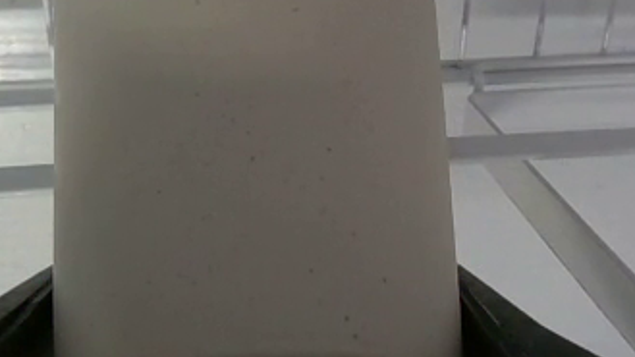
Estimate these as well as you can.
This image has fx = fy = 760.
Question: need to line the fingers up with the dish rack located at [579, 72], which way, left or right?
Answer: Right.

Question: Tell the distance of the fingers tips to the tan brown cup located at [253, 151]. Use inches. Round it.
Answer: The fingertips are 2 inches from the tan brown cup located at [253, 151].

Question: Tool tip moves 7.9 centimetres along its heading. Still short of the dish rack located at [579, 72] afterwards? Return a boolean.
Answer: True

